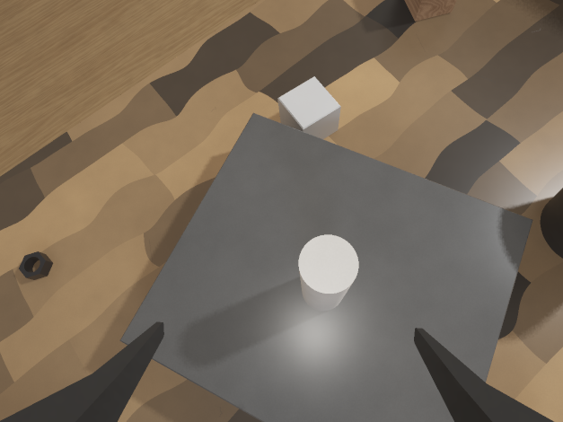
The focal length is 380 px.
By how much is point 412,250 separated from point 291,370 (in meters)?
0.109

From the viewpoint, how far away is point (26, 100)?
1.426 meters

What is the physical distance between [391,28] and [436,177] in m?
0.165

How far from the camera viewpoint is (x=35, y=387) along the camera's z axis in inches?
11.22

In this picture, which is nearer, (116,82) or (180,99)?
(180,99)

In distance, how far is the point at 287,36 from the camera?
383 mm

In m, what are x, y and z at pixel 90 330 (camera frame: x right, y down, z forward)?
(-0.148, 0.093, 0.296)

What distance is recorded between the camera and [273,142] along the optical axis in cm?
28.9

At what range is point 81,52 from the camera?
148.8cm

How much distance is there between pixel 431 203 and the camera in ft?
0.865

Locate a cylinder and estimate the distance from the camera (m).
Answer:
[327, 271], 0.173 m

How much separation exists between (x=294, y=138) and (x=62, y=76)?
150.7 cm

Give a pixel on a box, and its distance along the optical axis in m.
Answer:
(356, 343), 0.236 m

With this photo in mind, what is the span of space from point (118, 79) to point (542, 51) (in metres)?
1.413

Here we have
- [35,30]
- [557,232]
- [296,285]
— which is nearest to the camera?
[296,285]

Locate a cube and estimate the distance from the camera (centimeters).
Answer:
(310, 109), 30.8 centimeters

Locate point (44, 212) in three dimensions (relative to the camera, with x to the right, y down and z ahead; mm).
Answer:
(-207, 1, 334)

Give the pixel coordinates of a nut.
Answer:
(30,262)

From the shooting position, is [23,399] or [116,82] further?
[116,82]

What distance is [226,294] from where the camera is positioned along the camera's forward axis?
0.252 meters

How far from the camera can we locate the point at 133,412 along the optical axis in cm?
27.5
